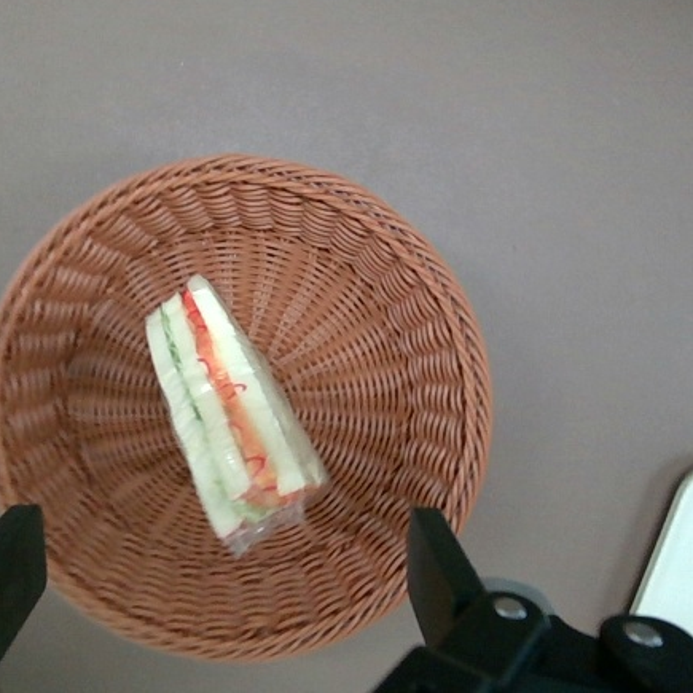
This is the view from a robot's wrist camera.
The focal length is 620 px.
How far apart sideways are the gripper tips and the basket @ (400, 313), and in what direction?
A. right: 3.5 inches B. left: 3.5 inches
A. right: 3.5 inches
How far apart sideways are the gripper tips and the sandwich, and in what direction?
Left: 0.4 inches
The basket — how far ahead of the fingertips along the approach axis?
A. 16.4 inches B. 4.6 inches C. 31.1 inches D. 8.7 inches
D. 8.7 inches
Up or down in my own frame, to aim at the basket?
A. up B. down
A. up
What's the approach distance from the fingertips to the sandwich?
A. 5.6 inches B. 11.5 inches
A. 5.6 inches
